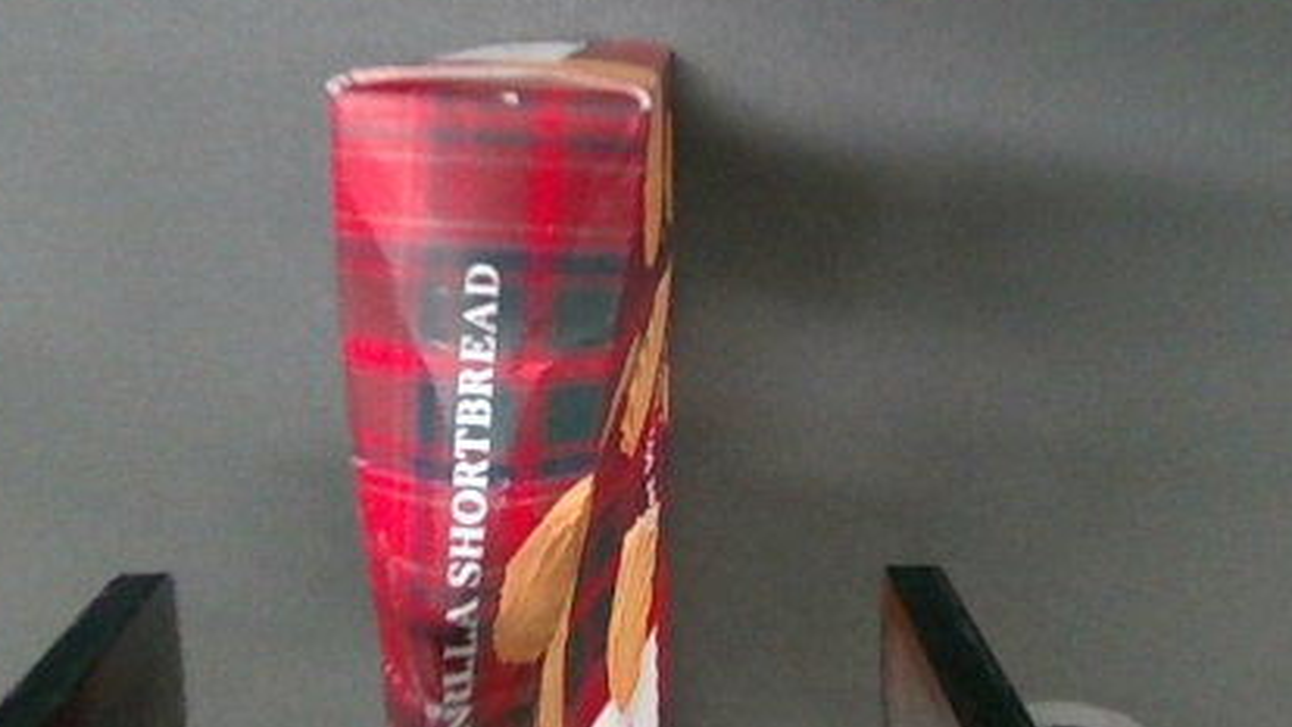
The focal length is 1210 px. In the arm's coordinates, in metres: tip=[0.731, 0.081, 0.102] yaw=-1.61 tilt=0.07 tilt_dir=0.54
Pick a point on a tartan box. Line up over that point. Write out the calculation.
Tartan box: at (510, 460)
Where the gripper would land: (521, 581)
Gap right in the picture ≈ 0.001 m
Gap up in the picture ≈ 0.022 m
Picture right, in the arm's axes = (cos(yaw), sin(yaw)) = (cos(-1.61), sin(-1.61)) = (-0.039, -0.999)
Picture up, in the arm's axes = (-sin(yaw), cos(yaw)) = (0.999, -0.039)
Move = gap right · picture right + gap up · picture up = 0.001 · (-0.039, -0.999) + 0.022 · (0.999, -0.039) = (0.022, -0.002) m
New position = tip + move = (0.731, 0.081) + (0.022, -0.002) = (0.753, 0.079) m
Distance to move = √(0.022² + (-0.002)²) = 0.022 m
Lined up before the move (within 0.02 m)? 0.022 ≥ 0.02, so no
